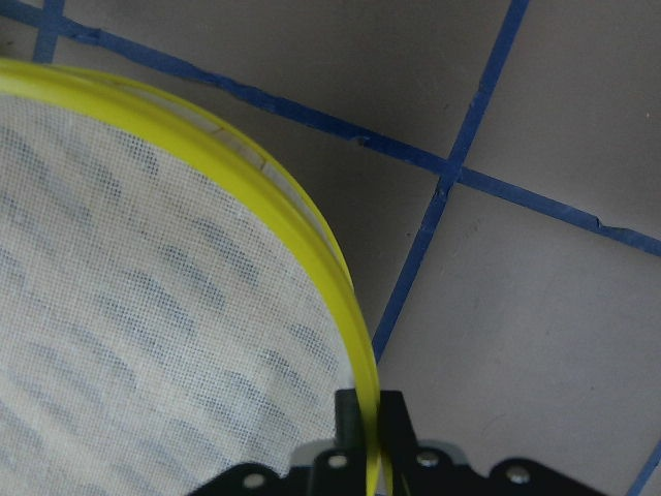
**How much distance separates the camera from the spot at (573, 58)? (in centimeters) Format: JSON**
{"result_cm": 27.5}

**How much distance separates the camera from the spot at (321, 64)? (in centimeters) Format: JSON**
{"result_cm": 26.6}

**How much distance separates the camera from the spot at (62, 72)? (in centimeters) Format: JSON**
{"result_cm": 11.8}

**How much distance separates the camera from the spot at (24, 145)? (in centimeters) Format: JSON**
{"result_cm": 14.1}

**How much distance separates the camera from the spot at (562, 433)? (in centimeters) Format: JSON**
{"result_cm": 34.4}

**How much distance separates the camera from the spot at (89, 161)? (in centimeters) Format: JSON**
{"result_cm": 14.4}

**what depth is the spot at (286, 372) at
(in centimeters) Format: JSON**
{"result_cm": 16.8}

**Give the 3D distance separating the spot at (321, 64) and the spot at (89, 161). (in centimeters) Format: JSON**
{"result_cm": 15.8}

